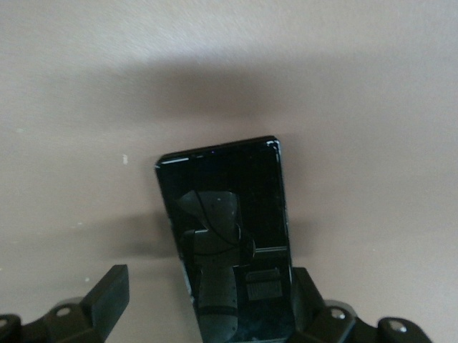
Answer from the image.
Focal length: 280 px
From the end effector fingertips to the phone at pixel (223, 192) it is 49 millimeters.
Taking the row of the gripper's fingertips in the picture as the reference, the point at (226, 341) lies below it.
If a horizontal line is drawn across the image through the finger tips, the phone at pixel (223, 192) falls above it.
